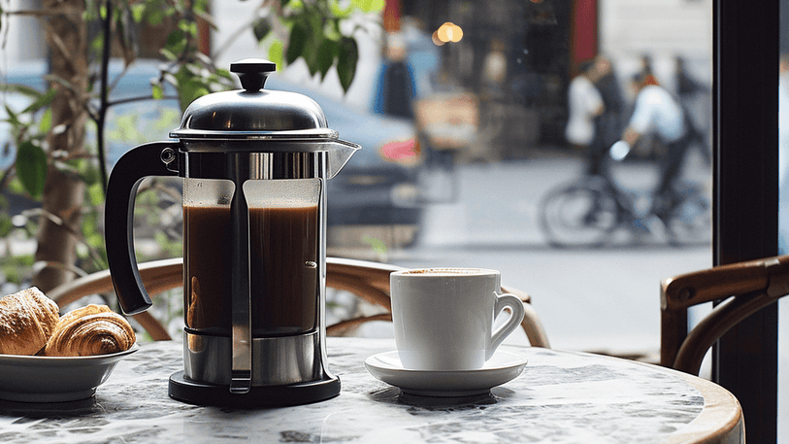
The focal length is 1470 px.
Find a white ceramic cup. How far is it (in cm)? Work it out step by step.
Position in the image: (450, 317)
Edges: (392, 319), (524, 314)
Size in the image = √((524 − 392)² + (319 − 314)²) = 132 px
Physical size ≈ 9.8 cm
Depth = focal length × physical size / size in the image = 1470 × 9.8 / 132 = 109.1 cm
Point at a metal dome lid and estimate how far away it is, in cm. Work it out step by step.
Position in the image: (253, 112)
Edges: (184, 110), (323, 114)
Size in the image = √((323 − 184)² + (114 − 110)²) = 139 px
Physical size ≈ 10.0 cm
Depth = focal length × physical size / size in the image = 1470 × 10.0 / 139 = 105.8 cm
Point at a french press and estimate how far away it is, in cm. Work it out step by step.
Position in the image: (243, 242)
Edges: (236, 62), (248, 405)
Size in the image = √((248 − 236)² + (405 − 62)²) = 343 px
Physical size ≈ 25.0 cm
Depth = focal length × physical size / size in the image = 1470 × 25.0 / 343 = 107.1 cm
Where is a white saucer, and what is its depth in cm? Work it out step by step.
Position in the image: (445, 379)
Edges: (371, 372), (520, 372)
Size in the image = 520 − 371 = 149 px
Physical size ≈ 10.9 cm
Depth = focal length × physical size / size in the image = 1470 × 10.9 / 149 = 107.5 cm
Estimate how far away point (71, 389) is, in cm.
104.7
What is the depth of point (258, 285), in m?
1.07
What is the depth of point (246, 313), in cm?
105.6
